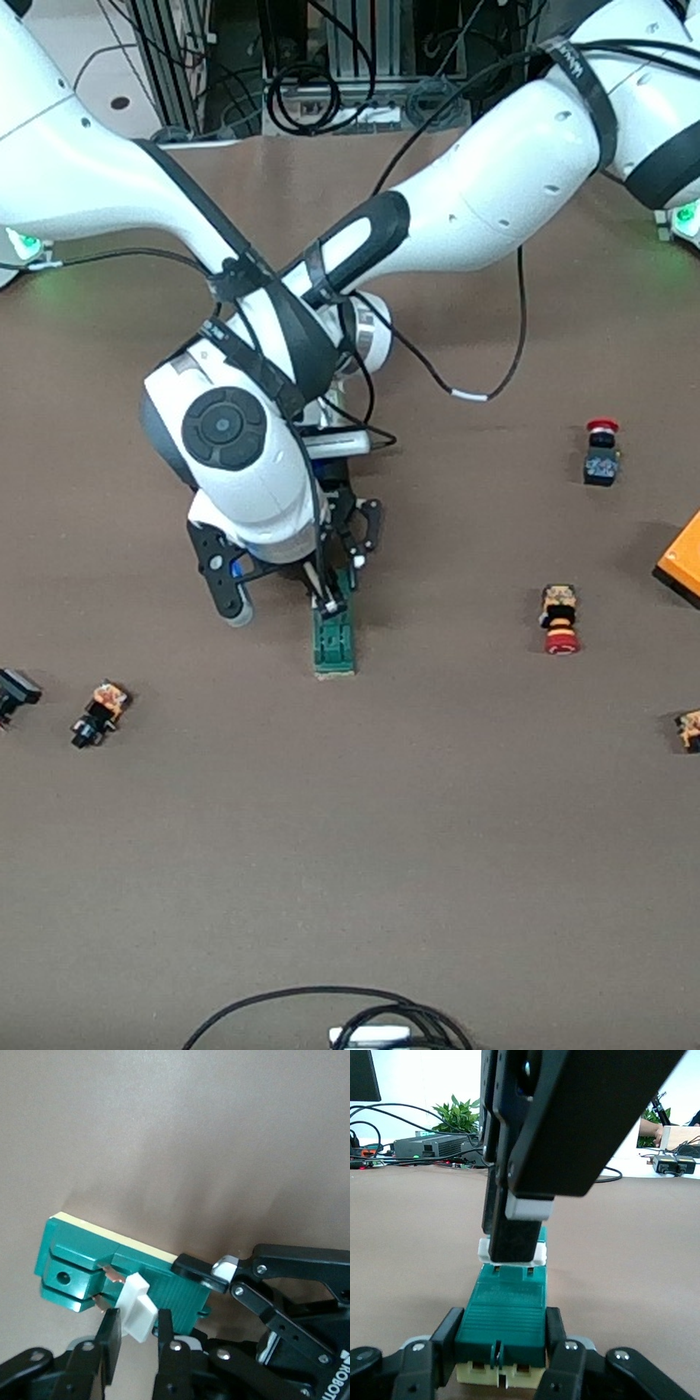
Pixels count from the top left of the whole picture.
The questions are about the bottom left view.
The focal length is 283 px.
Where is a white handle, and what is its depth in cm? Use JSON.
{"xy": [137, 1307], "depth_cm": 16.2}
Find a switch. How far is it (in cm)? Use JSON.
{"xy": [88, 1258], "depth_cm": 16.4}
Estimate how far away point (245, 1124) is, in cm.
17.8
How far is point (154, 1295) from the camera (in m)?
0.183
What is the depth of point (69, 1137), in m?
0.193
